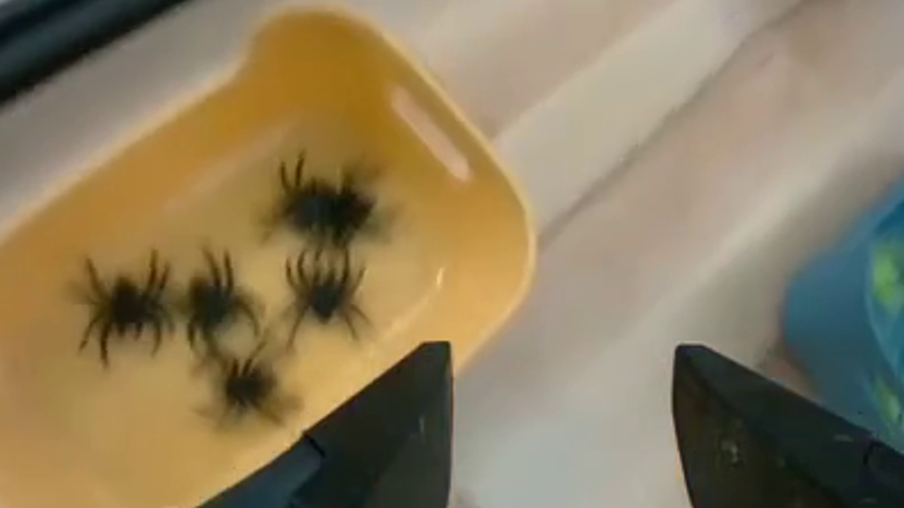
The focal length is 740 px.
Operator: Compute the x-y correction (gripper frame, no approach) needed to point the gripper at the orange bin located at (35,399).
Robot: Move the gripper 14.0 centimeters left and 5.5 centimeters down.
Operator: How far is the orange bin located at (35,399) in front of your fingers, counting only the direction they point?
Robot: 8.1 centimeters in the pointing direction.
